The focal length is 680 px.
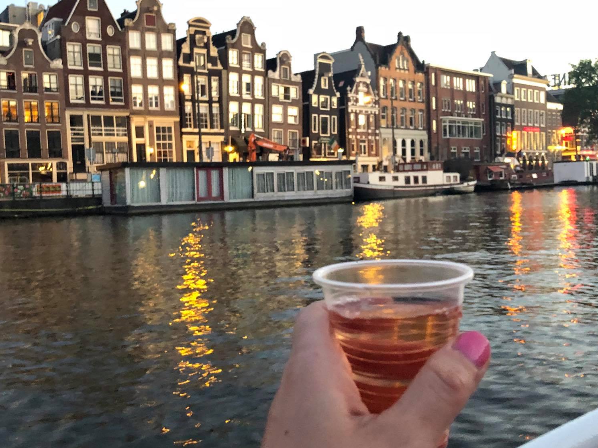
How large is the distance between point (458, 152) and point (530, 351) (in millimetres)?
70965

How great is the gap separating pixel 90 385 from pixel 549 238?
14768 mm

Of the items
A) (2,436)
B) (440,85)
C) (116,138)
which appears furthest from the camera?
(440,85)

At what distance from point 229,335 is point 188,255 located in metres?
8.62

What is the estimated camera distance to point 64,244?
804 inches

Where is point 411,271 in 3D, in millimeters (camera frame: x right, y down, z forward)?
(254, 107, 1538)

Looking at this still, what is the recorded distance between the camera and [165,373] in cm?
669

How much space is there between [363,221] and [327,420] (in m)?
25.8

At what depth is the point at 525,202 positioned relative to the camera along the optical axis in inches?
1498

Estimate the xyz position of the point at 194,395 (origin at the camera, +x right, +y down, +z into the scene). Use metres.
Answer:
(-0.93, 1.53, 6.03)

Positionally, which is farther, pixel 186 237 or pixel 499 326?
pixel 186 237

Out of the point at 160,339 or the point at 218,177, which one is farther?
the point at 218,177

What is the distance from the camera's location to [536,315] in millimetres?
8815

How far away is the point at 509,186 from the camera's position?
63288 mm

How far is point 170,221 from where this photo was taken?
3066 cm

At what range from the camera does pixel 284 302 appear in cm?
1009

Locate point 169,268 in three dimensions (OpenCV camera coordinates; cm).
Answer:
(-274, 94, 1427)

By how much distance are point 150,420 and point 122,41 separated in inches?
1864

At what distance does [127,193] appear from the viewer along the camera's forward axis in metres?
37.4

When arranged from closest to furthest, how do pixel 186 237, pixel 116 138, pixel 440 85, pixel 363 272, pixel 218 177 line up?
pixel 363 272 → pixel 186 237 → pixel 218 177 → pixel 116 138 → pixel 440 85

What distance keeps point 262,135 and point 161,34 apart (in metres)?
11.4

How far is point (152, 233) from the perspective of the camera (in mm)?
23983
